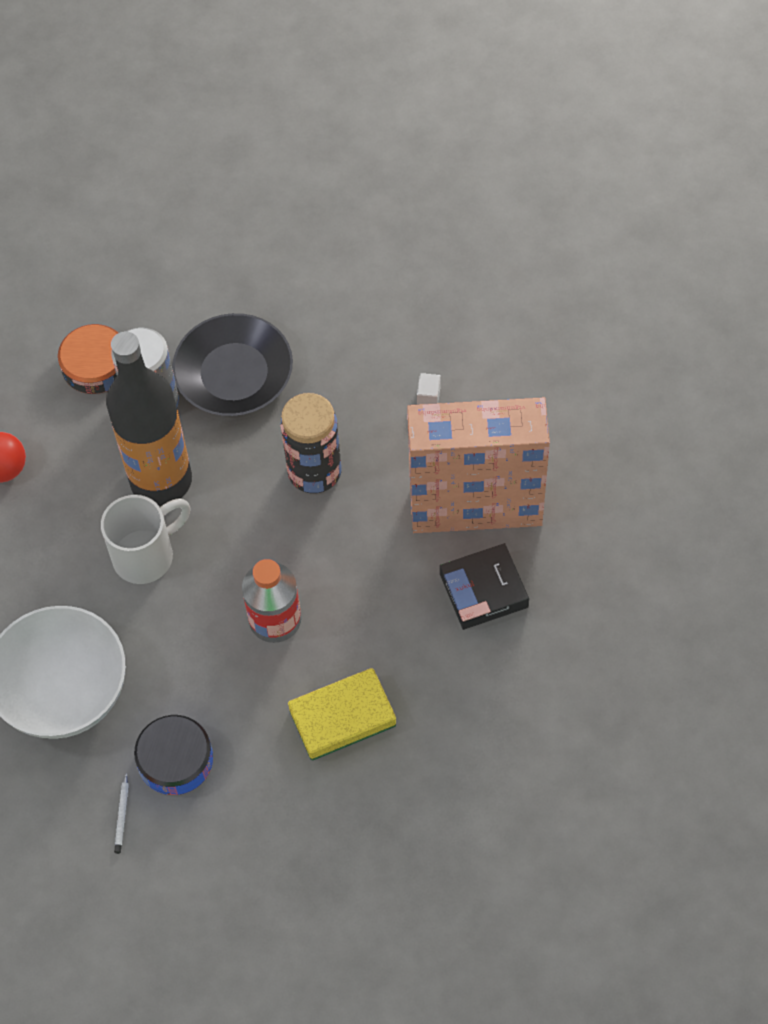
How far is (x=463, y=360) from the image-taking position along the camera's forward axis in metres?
2.46

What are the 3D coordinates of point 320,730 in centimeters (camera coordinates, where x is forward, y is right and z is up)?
(221.1, -7.1, -24.3)

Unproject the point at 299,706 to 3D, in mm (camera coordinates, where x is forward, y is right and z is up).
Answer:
(2225, -95, -218)

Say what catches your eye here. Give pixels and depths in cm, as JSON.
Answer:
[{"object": "sponge", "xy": [342, 714], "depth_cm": 221.9}, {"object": "can", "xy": [173, 754], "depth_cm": 219.2}]

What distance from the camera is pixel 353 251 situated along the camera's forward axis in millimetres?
2542

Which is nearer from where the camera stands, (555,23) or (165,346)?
(165,346)

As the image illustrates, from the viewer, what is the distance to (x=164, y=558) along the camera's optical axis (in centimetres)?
231.1

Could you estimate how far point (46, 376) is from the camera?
8.096 feet

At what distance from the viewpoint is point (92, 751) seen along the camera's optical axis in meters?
2.23

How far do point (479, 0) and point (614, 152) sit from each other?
1.033 feet

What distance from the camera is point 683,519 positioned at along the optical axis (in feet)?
7.71

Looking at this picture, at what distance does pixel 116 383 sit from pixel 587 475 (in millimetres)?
579

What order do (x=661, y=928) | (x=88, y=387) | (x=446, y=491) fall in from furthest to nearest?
(x=88, y=387), (x=446, y=491), (x=661, y=928)

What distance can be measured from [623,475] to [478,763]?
406 mm

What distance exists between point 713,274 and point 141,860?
1020 millimetres

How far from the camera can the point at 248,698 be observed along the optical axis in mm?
2259

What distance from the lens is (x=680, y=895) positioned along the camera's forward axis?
7.015ft

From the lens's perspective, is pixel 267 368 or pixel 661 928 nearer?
pixel 661 928
